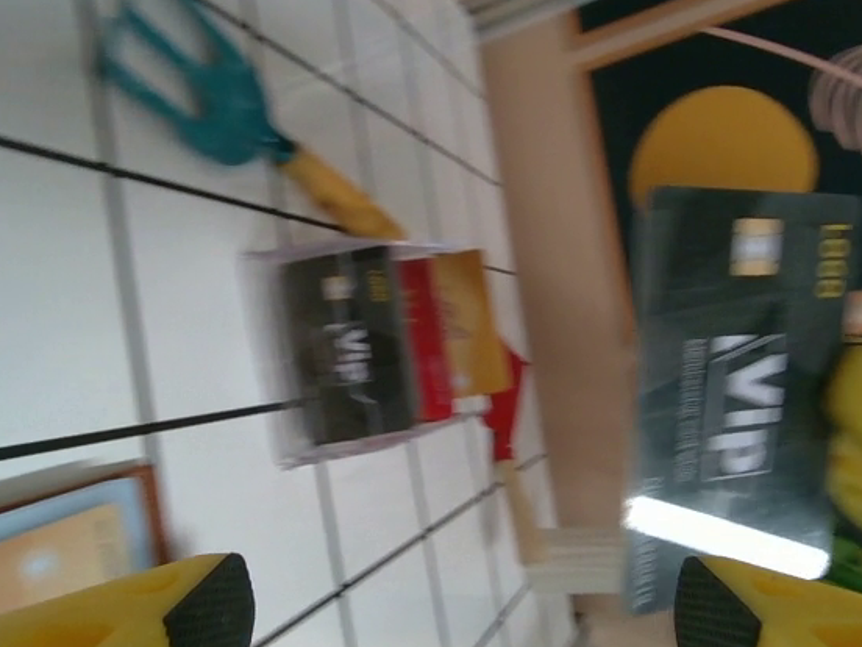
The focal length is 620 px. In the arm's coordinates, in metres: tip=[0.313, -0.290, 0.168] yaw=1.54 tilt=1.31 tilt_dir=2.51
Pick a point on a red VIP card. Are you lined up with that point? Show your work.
Red VIP card: at (423, 316)
Spot straight below the gripper: left of the picture
Offset right in the picture ≈ 0.161 m
Offset up in the picture ≈ 0.155 m
Picture right, in the arm's axes = (cos(yaw), sin(yaw)) = (cos(1.54), sin(1.54)) = (0.031, 1.000)
Picture up, in the arm's axes = (-sin(yaw), cos(yaw)) = (-1.000, 0.031)
Move = offset right × picture right + offset up × picture up = 0.161 × (0.031, 1.000) + 0.155 × (-1.000, 0.031) = (-0.150, 0.166) m
New position = tip + move = (0.313, -0.290) + (-0.150, 0.166) = (0.163, -0.124) m
Length of the move = √((-0.150)² + 0.166²) = 0.224 m
Lined up (within 0.02 m)? 0.224 ≥ 0.02, so no
